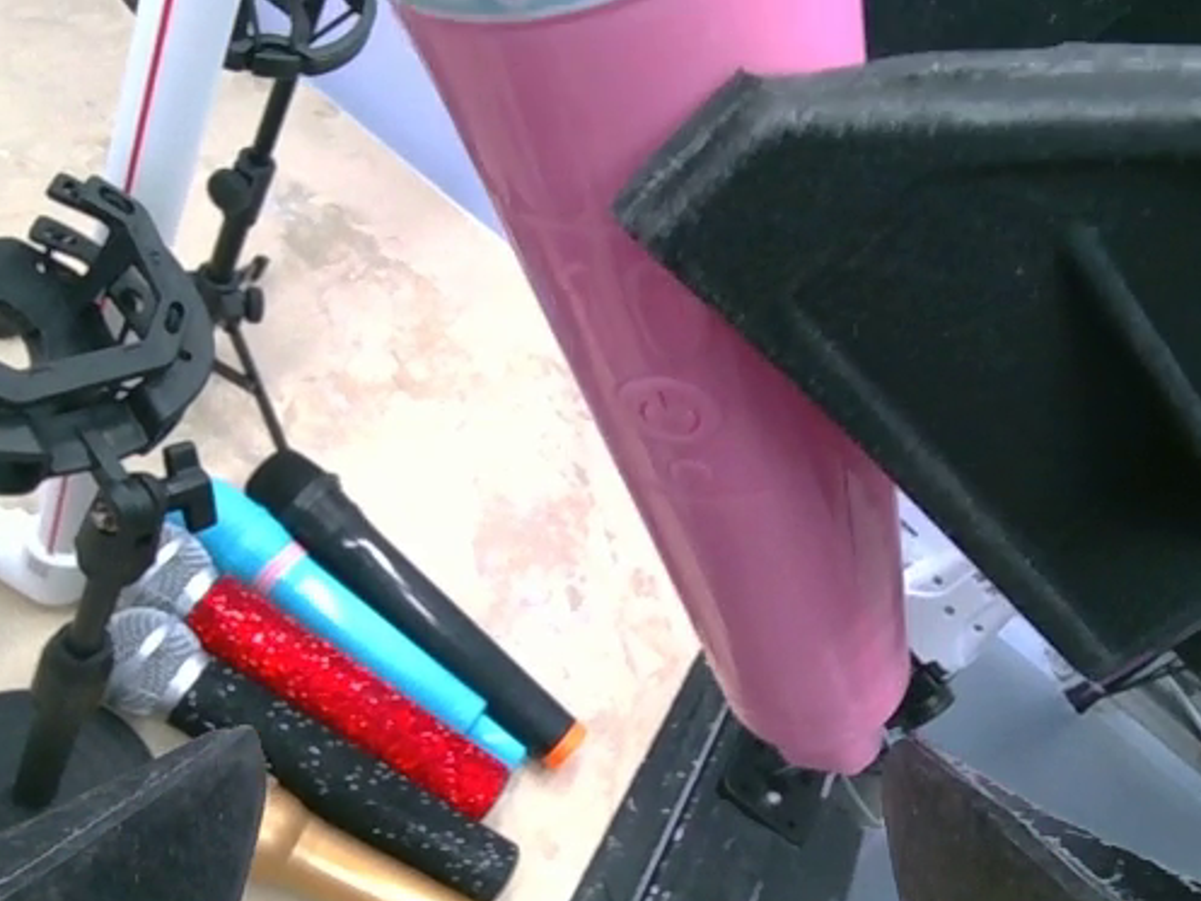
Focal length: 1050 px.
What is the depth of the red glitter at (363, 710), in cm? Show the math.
True size ≈ 18.2 cm
Edge pixels: (200, 602), (496, 799)
Apparent size = √((496 - 200)² + (799 - 602)²) = 356 px
Distance = focal length × true size / apparent size = 1050 × 18.2 / 356 = 53.7 cm
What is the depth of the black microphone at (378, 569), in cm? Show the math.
True size ≈ 24.0 cm
Edge pixels: (266, 461), (569, 753)
Apparent size = √((569 - 266)² + (753 - 461)²) = 421 px
Distance = focal length × true size / apparent size = 1050 × 24.0 / 421 = 59.9 cm
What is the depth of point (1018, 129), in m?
0.08
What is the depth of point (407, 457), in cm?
69.9
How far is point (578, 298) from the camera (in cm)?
9.1
